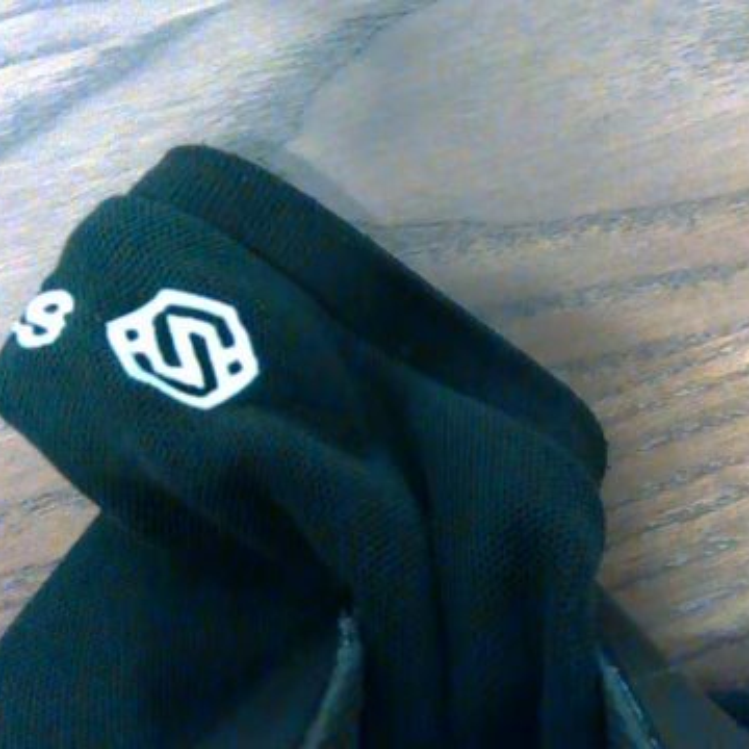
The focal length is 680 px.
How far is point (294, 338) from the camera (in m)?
0.101
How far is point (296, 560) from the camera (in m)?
0.098
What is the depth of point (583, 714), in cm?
8.2
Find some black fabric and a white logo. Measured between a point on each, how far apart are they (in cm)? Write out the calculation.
Black fabric: pixel (375, 492), depth: about 9.4 cm
White logo: pixel (182, 344), depth: about 9.8 cm
Difference across the image: about 3.5 cm
Depth difference = 9.8 - 9.4 = 0.4 cm
Straight-line distance = sqrt(difference across the image^2 + depth difference^2) = sqrt(3.5^2 + 0.4^2) = 3.5 cm
